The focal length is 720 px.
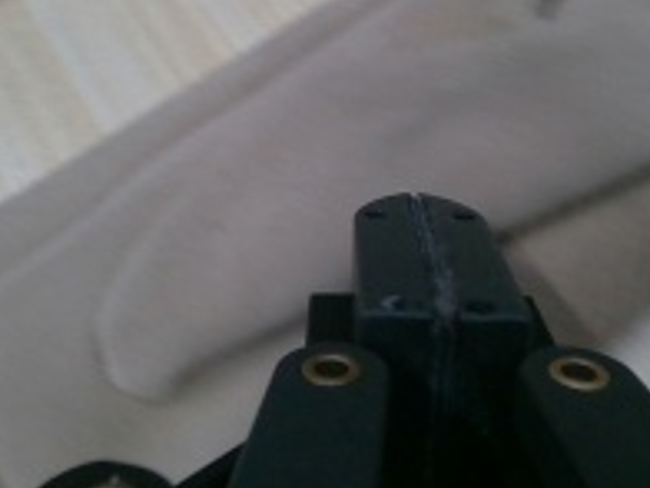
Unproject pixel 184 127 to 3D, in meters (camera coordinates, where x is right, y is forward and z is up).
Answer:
(-0.025, 0.129, 0.021)

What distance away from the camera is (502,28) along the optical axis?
0.114m

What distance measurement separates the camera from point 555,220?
9.9cm

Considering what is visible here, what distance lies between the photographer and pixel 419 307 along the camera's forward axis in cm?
7.1

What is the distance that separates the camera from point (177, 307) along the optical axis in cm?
9.8

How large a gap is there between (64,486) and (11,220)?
7.4 centimetres

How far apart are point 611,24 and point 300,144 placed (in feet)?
0.169

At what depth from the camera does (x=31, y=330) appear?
10.1 cm

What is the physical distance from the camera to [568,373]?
0.215 ft

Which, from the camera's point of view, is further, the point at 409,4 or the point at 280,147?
the point at 409,4

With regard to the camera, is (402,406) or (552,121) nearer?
(402,406)

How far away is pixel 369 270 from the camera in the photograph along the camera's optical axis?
0.078 meters

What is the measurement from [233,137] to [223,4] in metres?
0.054

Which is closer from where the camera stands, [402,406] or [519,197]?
[402,406]

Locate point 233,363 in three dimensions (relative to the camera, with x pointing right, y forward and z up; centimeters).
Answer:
(-1.2, 9.7, -1.6)

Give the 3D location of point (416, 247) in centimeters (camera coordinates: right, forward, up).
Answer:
(1.0, 8.2, 0.0)

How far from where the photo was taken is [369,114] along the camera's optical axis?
106 millimetres

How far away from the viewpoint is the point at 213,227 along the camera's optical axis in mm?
102

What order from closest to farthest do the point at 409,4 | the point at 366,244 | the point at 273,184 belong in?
1. the point at 366,244
2. the point at 273,184
3. the point at 409,4

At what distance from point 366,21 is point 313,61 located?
0.55 inches

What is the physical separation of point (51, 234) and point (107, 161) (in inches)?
0.89

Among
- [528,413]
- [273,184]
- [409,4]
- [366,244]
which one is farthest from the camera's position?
[409,4]

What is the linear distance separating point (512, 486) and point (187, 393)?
0.044 meters
